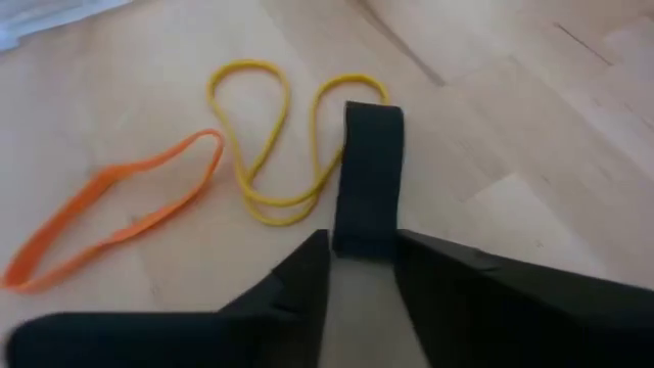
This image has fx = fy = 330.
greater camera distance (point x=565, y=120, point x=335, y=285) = point x=565, y=120
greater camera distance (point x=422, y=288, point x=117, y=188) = point x=117, y=188
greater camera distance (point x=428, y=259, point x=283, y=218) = point x=283, y=218
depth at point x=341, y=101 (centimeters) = 13.7
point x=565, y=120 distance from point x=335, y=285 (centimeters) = 11.5
